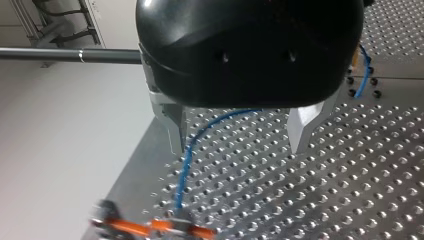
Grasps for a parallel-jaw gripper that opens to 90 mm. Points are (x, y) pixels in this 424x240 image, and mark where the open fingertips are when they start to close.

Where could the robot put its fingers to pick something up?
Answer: [[199, 128], [215, 135]]

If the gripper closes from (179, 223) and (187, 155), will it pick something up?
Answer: Yes

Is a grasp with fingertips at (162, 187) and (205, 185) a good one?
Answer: Yes

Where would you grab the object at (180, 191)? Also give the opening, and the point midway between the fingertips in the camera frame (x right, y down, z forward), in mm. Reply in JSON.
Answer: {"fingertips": [[171, 186], [196, 185]], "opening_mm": 26, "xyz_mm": [-32, 58, 311]}

